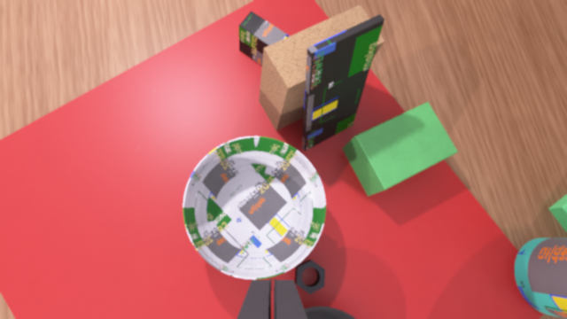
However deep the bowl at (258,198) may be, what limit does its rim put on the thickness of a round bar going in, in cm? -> 11
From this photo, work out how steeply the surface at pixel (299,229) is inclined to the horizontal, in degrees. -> 57
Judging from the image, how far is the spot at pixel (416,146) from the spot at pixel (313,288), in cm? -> 16
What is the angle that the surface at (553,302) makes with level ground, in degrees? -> 90
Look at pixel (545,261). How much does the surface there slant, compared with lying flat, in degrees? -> 90
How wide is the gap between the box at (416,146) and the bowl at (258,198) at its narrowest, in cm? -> 5
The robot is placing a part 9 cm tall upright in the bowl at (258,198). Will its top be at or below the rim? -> no
